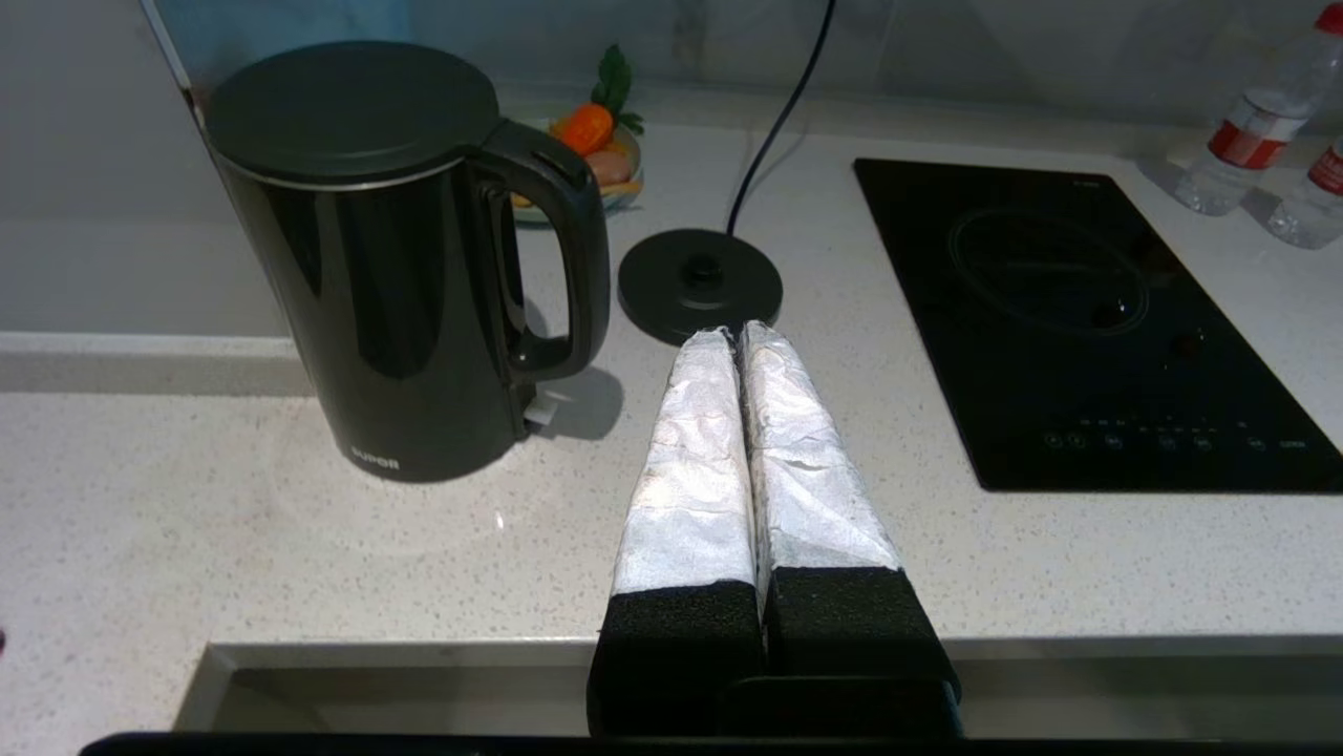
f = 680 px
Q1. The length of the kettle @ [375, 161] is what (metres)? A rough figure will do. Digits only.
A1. 0.25

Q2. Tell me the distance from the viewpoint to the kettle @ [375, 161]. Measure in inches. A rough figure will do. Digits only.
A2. 11

